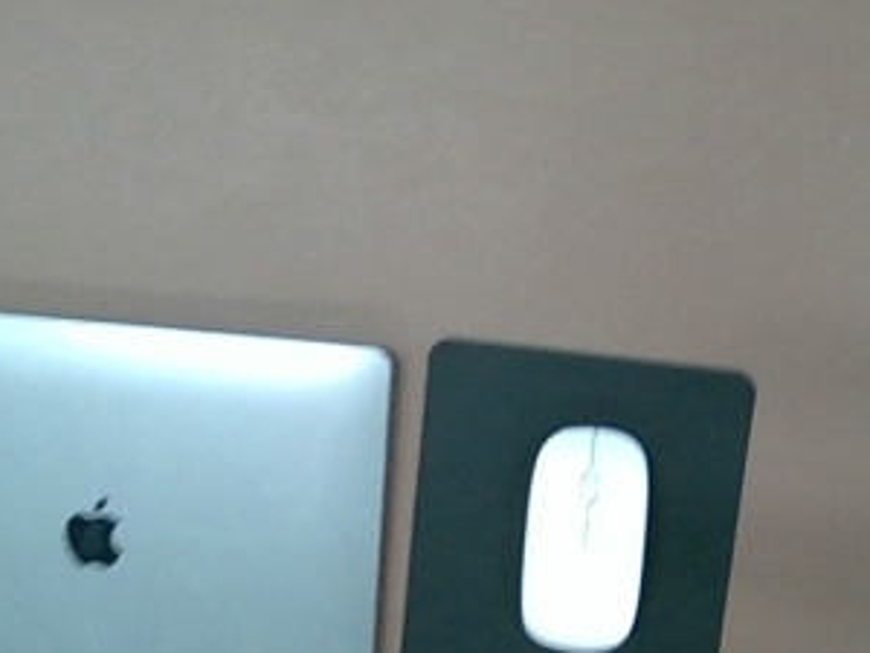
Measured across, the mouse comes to 2.3 inches.
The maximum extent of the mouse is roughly 4.5 inches.
